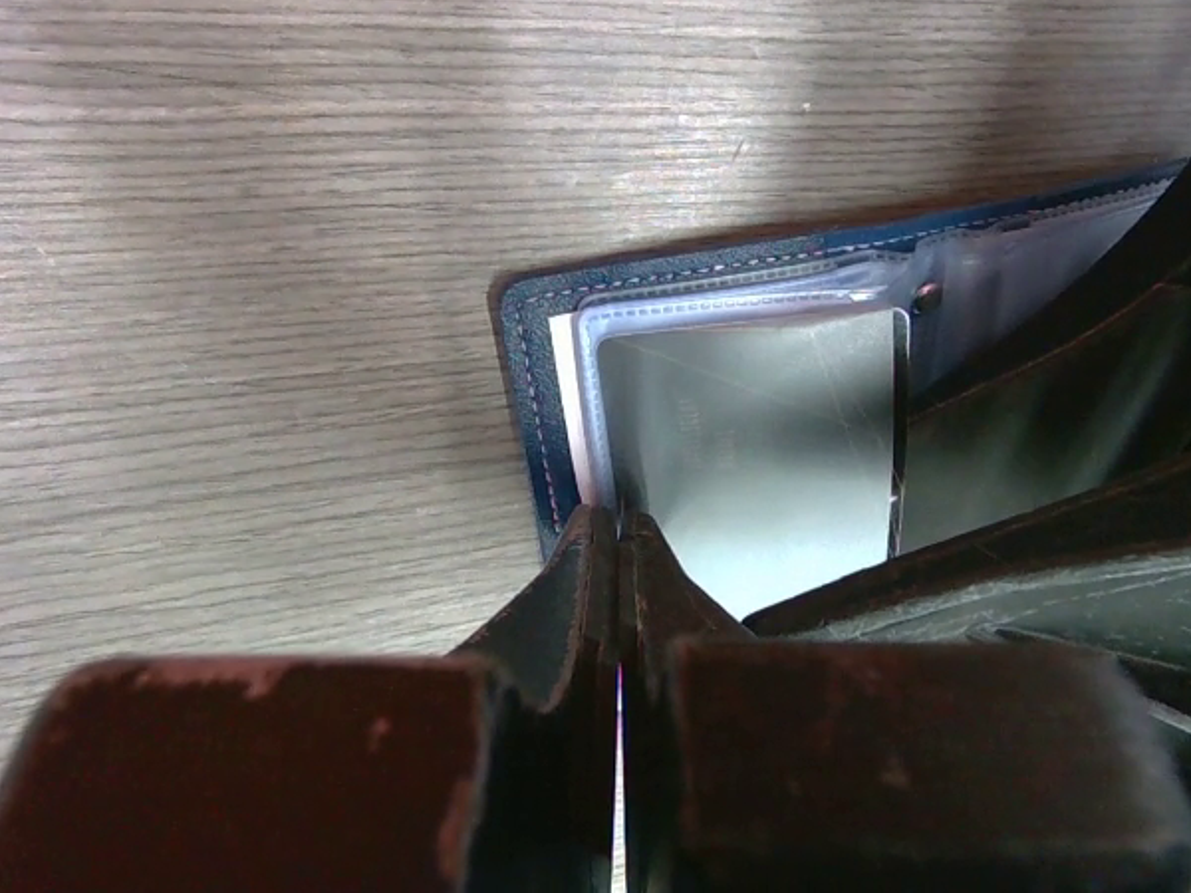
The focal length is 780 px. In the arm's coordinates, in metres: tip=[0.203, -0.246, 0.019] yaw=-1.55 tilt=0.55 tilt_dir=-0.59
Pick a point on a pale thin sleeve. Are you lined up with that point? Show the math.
Pale thin sleeve: at (761, 437)
Where the gripper would land: (605, 500)
Error right in the image ≈ 0.027 m
Error up in the image ≈ 0.014 m
Image right, in the arm's axes = (cos(yaw), sin(yaw)) = (cos(-1.55), sin(-1.55)) = (0.021, -1.000)
Image up, in the arm's axes = (-sin(yaw), cos(yaw)) = (1.000, 0.021)
Move = error right · image right + error up · image up = 0.027 · (0.021, -1.000) + 0.014 · (1.000, 0.021) = (0.015, -0.027) m
Target = tip + move = (0.203, -0.246) + (0.015, -0.027) = (0.218, -0.273) m
Length of the move = √(0.015² + (-0.027)²) = 0.031 m
Lined up (within 0.02 m)? 0.031 ≥ 0.02, so no
